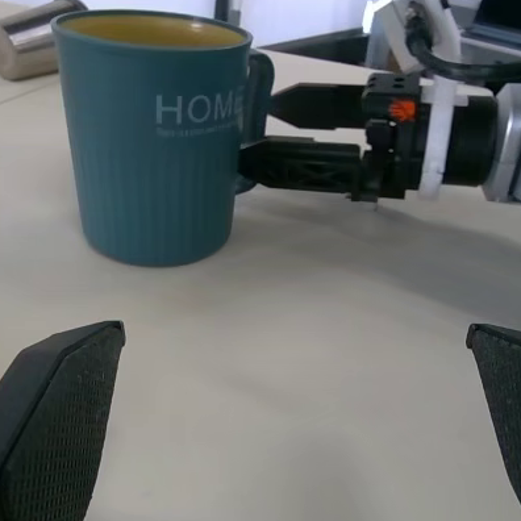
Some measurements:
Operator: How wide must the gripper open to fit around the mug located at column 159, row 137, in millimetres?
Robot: roughly 72 millimetres
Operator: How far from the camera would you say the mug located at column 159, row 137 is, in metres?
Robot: roughly 0.20 metres
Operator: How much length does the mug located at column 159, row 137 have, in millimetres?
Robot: roughly 116 millimetres
